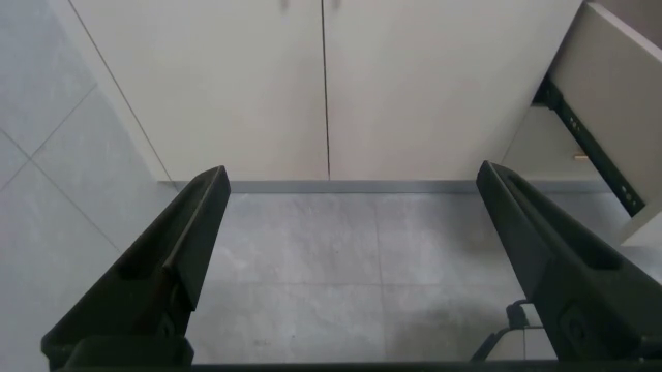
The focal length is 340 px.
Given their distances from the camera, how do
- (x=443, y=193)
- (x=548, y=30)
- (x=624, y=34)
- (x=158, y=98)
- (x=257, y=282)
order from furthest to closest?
(x=443, y=193) → (x=257, y=282) → (x=158, y=98) → (x=548, y=30) → (x=624, y=34)

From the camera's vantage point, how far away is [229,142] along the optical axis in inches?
32.16

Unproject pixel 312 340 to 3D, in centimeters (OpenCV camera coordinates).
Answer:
(-4.3, 34.3, 77.8)

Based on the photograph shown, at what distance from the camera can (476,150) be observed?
0.819 m

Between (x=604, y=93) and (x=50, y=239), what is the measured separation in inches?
38.41

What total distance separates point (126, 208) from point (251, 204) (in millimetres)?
341

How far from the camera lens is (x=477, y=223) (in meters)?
0.960

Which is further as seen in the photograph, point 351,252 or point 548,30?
point 351,252

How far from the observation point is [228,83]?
2.257 ft

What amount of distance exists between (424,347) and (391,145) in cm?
47.2

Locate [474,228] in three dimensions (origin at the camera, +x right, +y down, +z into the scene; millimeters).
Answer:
(400, 105, 948)

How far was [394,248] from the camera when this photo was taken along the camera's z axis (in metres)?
0.918

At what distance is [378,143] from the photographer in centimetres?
80.9

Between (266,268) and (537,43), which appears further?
(266,268)

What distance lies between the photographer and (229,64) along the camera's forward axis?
656mm

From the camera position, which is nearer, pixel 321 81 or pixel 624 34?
pixel 624 34

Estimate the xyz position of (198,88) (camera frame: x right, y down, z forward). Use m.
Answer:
(-0.278, -0.215, 0.701)

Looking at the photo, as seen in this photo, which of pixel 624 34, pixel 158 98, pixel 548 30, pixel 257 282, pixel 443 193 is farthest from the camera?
pixel 443 193

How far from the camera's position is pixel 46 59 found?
0.572 meters

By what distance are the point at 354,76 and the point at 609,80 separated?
1.393 feet

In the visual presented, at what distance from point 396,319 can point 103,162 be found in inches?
29.37

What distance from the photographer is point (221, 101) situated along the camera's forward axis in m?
0.725

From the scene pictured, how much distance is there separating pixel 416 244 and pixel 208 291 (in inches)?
21.90
